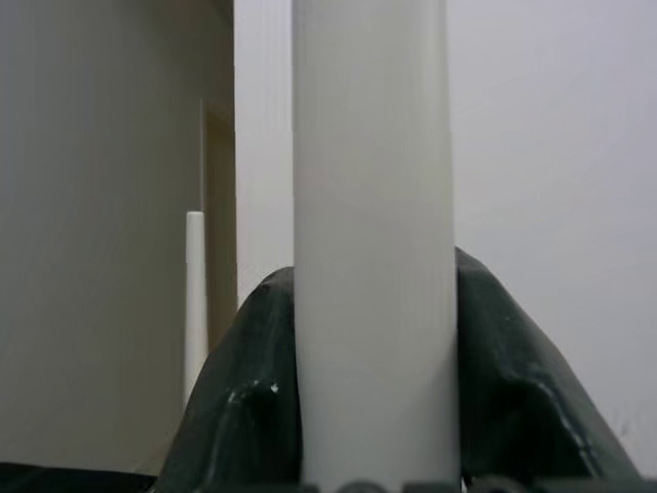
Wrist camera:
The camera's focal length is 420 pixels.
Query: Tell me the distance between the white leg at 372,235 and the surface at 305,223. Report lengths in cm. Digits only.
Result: 1.2
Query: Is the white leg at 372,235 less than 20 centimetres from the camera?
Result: yes
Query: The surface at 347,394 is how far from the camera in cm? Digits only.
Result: 6.2
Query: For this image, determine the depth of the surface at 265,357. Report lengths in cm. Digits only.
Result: 5.8
